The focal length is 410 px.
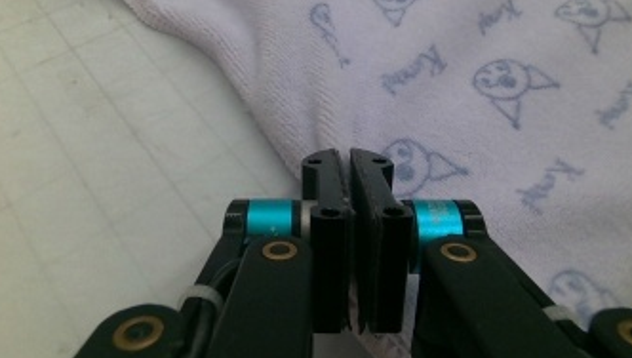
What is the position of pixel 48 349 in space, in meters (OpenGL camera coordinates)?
(-0.064, -0.041, -0.098)

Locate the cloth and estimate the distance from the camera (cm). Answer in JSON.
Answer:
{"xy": [471, 59], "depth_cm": 15.3}

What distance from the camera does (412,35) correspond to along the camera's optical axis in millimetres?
156

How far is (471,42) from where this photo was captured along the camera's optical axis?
0.16m

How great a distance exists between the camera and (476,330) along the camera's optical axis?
0.06m

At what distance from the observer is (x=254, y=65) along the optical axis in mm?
132

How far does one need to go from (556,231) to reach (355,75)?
0.07 m

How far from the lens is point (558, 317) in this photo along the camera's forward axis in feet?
0.21

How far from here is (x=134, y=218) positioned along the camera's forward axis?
0.12 m

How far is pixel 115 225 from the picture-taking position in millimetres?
115

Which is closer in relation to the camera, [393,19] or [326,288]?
[326,288]

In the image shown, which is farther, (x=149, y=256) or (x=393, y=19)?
(x=393, y=19)

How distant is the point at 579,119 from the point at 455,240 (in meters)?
0.09

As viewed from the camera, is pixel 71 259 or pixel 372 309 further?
pixel 71 259

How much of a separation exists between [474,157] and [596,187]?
3.2 centimetres

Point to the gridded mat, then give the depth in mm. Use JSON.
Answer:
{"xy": [42, 157], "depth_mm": 123}

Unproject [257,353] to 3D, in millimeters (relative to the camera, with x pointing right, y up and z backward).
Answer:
(-7, -21, -51)

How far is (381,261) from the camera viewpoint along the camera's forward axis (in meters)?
0.08

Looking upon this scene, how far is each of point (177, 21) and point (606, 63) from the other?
16.1cm
